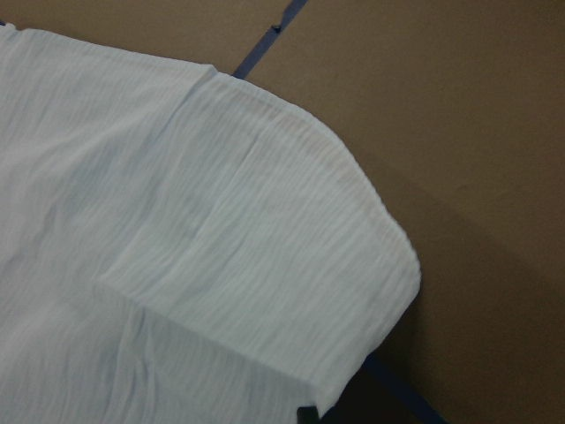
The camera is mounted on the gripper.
Input: Is the spot at <466, 304> located more distant from the camera compared to the spot at <175, 115>? Answer yes or no.
Output: No.
Input: How far does the spot at <255, 367> sit from the spot at <357, 29>? Report lengths in inches. No need to be exact. Digits only.
Output: 9
Input: How far is the spot at <357, 29> from where the picture was taken? Report lengths in inches. No need to be exact. Digits only.
Output: 10
Input: What depth would a depth sensor at the camera report for the spot at <255, 367>? Report lengths in inches. No need to be exact. Digits only.
Output: 9
Input: camera to the spot at <547, 277> distance pls
Report lengths in inches. No need to be exact. Digits only.
Output: 8
